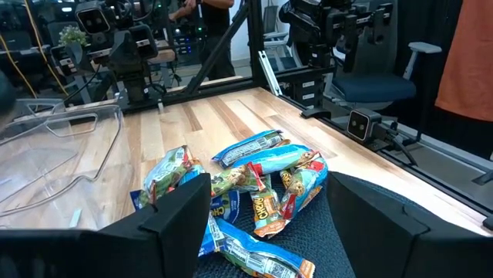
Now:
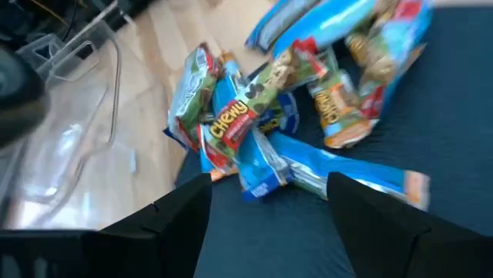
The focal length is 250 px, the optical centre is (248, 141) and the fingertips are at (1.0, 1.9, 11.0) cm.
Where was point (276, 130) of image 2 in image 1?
[221, 217]
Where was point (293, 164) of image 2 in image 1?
[228, 238]
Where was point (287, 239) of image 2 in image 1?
out of view
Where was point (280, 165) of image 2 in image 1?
[219, 236]
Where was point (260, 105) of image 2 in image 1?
[218, 189]
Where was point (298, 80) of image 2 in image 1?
[245, 184]
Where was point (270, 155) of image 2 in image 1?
[214, 227]
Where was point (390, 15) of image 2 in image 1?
[307, 166]
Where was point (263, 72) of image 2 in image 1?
[225, 172]
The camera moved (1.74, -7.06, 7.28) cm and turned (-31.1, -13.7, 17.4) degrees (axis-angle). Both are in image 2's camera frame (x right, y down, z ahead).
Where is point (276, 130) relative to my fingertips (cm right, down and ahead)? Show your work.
Same point in image 1: (221, 217)
Lens distortion: small
Without the rotation = (221, 217) rotated by (31.1, 13.7, -17.4) degrees = (285, 74)
Shift in y = 74 - 130 = -56 px
Pixels from centre = 74 - 141 = -67 px
Depth = (focal length · move down - pixels from centre · move ahead) / shift = (250 · (-7.06) - (-67) · 7.28) / (-56) = (-1765 - (-487.76)) / (-56) = -1277.24 / (-56) = 22.8 cm
Right of the camera = (x - centre x) · depth / focal length = (276 - 248) · 22.8 / 250 = 2.6 cm
Down from the camera = (y - centre y) · depth / focal length = (130 - 141) · 22.8 / 250 = -1.0 cm
From the fingertips = (right, down, depth) - fingertips = (2.6, -1.0, 22.8) - (1.0, 1.9, 11.0) = (1.6, -2.9, 11.8) cm
Between the fingers? no
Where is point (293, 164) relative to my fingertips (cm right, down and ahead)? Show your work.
Same point in image 1: (228, 238)
Lens distortion: small
Without the rotation = (228, 238) rotated by (31.1, 13.7, -17.4) degrees = (297, 91)
Shift in y = 91 - 164 = -73 px
Pixels from centre = 91 - 141 = -50 px
Depth = (focal length · move down - pixels from centre · move ahead) / shift = (250 · (-7.06) - (-50) · 7.28) / (-73) = (-1765 - (-364)) / (-73) = -1401 / (-73) = 19.2 cm
Right of the camera = (x - centre x) · depth / focal length = (293 - 248) · 19.2 / 250 = 3.5 cm
Down from the camera = (y - centre y) · depth / focal length = (164 - 141) · 19.2 / 250 = 1.8 cm
From the fingertips = (right, down, depth) - fingertips = (3.5, 1.8, 19.2) - (1.0, 1.9, 11.0) = (2.5, -0.1, 8.2) cm
Between the fingers? no
